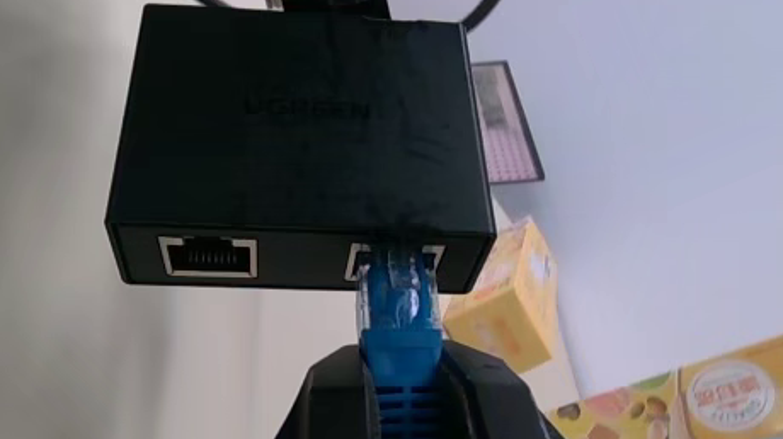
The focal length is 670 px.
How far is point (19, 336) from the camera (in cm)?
19.4
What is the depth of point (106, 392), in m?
0.212
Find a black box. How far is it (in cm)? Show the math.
Position in the image: (293, 142)
Edge pixels: (120, 143), (481, 154)
Size in the image = √((481 − 120)² + (154 − 143)²) = 361 px
True size ≈ 6.2 cm
Depth = focal length × true size / size in the image = 670 × 6.2 / 361 = 11.5 cm
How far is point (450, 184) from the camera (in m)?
0.114
